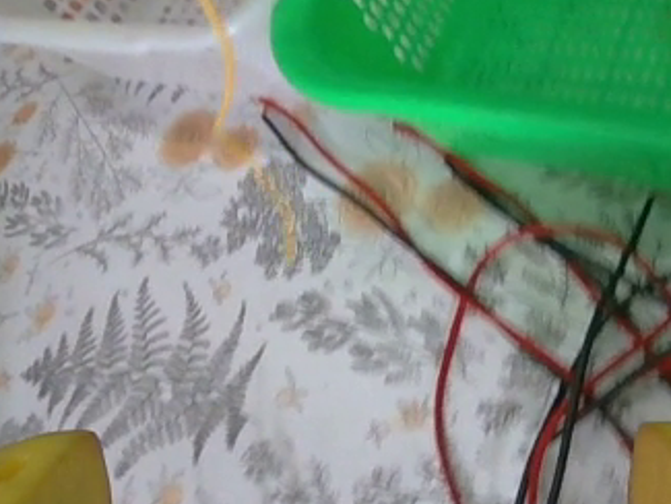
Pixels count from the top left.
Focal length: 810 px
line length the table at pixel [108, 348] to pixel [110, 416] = 0.039m
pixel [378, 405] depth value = 0.345m
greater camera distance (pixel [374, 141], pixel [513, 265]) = Pixel [374, 141]
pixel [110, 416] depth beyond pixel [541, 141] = 0.159m
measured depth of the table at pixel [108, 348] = 0.438m
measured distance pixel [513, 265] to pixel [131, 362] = 0.204m
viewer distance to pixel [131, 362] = 0.425m
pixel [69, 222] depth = 0.503m
